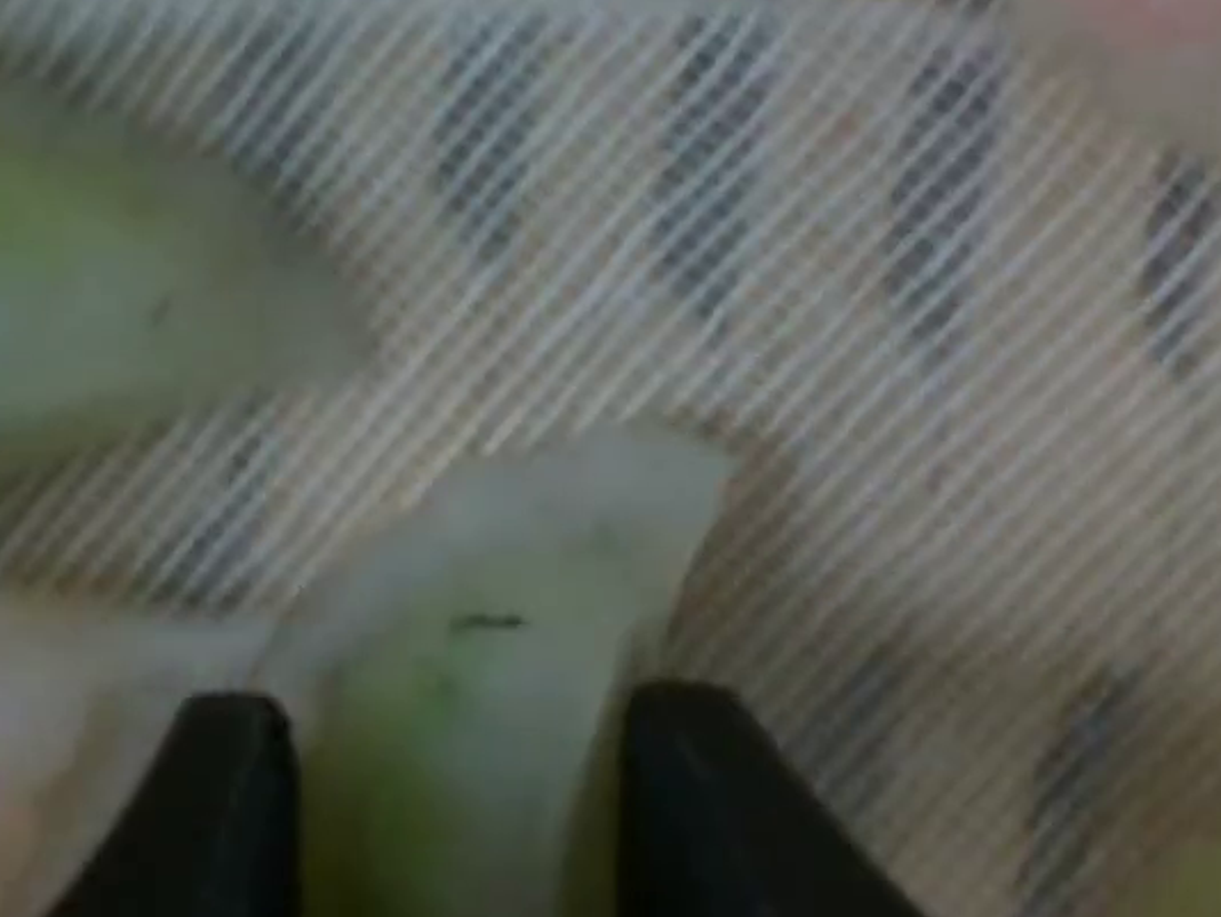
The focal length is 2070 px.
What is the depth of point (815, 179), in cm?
11.7
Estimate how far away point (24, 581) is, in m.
0.119
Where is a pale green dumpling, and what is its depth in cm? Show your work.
Position in the image: (476, 597)
Opposite edges: (287, 707), (607, 784)
Size in pixels = sqrt((607 - 287)^2 + (784 - 707)^2) = 329 px
True size ≈ 1.8 cm
Distance from the camera = focal length * true size / size in pixels = 2070 * 1.8 / 329 = 11.3 cm
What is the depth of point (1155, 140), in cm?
11.5
